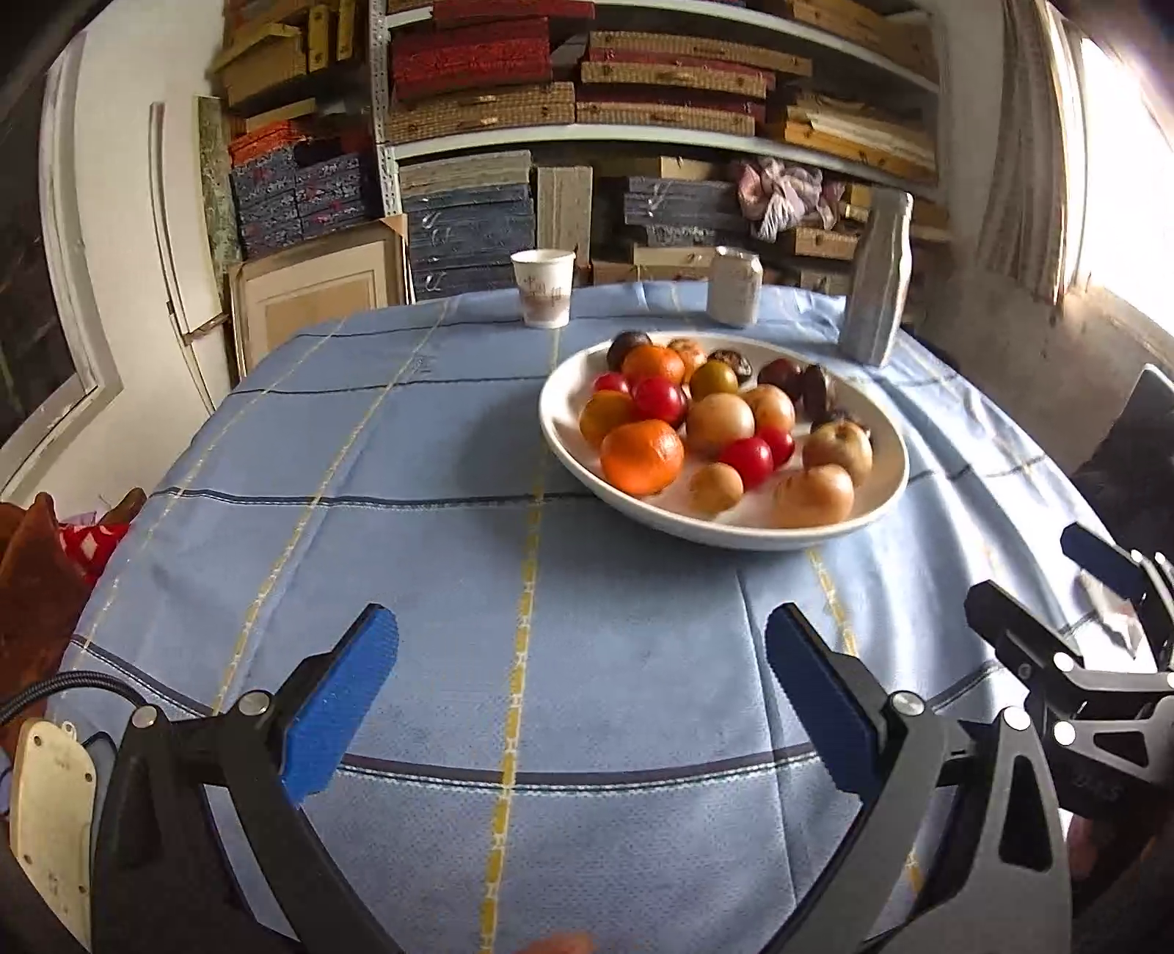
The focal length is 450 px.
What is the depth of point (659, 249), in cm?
119.6
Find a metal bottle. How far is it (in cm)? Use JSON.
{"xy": [882, 266], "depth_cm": 36.4}
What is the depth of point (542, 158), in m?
1.111
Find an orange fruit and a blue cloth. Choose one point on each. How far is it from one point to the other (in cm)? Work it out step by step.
Orange fruit: pixel (642, 455), depth ≈ 23.1 cm
Blue cloth: pixel (376, 465), depth ≈ 29.9 cm
Gap in the image plane ≈ 17.7 cm
Depth gap = 29.9 - 23.1 = 6.8 cm
Distance = √(gap in the image plane² + depth gap²) = √(17.7² + 6.8²) = 19.0 cm
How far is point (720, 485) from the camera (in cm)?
23.0
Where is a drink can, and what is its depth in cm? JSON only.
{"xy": [735, 273], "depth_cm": 45.3}
